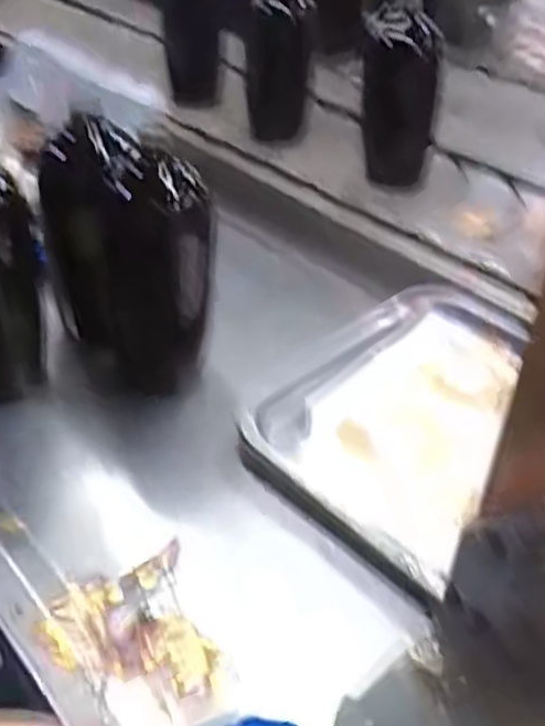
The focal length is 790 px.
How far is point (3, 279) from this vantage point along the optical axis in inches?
29.40

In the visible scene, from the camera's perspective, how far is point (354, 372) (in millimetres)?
645

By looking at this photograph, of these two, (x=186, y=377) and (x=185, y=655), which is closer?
(x=185, y=655)

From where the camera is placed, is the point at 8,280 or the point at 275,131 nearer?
the point at 8,280

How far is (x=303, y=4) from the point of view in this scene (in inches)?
37.74

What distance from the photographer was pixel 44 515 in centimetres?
62.3

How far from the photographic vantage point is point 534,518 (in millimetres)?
377

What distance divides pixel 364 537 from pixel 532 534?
138 millimetres

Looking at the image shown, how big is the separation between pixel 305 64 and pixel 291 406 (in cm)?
63.7

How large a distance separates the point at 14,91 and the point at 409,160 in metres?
0.534

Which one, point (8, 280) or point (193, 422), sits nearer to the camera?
point (193, 422)

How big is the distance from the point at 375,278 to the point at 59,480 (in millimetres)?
584

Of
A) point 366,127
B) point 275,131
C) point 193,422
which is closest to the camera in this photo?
point 193,422

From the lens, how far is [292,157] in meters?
1.042

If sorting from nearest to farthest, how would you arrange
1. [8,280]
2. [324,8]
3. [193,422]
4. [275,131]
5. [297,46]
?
[193,422], [8,280], [297,46], [275,131], [324,8]

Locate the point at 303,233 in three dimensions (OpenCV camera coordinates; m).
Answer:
(0.040, -0.165, 1.006)

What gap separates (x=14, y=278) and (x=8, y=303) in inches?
1.68

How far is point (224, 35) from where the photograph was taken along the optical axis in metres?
1.172

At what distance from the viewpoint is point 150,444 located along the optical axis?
0.620 m

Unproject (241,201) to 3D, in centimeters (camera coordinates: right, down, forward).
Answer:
(-3.7, -19.2, 93.9)

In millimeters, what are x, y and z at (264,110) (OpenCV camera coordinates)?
(-12, -367, 1148)

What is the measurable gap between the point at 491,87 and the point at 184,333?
765 mm

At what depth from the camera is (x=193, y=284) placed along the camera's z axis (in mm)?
641
